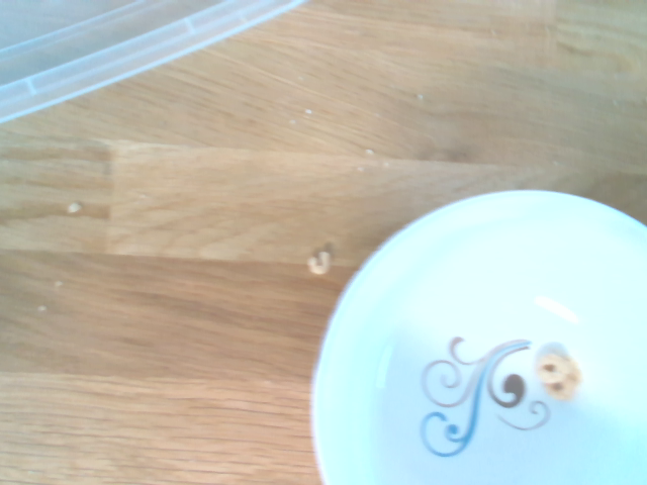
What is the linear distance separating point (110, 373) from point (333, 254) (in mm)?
106

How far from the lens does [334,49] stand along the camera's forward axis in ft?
0.943

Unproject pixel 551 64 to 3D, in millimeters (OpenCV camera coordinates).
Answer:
(108, -86, 294)

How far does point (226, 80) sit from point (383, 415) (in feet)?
0.537

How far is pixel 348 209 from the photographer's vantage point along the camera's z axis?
0.274m

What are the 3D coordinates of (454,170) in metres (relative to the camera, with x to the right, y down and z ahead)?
(0.060, -0.034, 0.281)

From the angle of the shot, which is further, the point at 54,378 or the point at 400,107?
the point at 400,107

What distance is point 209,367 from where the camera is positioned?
259 millimetres

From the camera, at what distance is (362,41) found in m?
0.289

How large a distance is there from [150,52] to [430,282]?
15.7 centimetres

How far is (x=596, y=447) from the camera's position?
0.259 metres

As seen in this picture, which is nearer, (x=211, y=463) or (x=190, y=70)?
(x=211, y=463)

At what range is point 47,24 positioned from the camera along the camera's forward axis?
0.278 m

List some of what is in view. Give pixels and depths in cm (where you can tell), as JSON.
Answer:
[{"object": "single ring", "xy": [557, 374]}, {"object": "bowl", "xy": [476, 293], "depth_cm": 25.9}]

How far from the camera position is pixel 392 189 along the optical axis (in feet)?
0.910

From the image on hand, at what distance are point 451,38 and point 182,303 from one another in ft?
0.574

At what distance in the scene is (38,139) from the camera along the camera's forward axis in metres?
0.270
